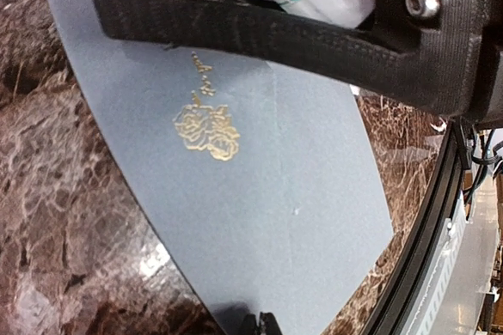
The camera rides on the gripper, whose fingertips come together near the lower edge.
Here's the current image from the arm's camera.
- How far are the pincers' tips from the grey-blue paper at (278, 229) in cm? No need to be exact. Don't use digits.
- Three centimetres
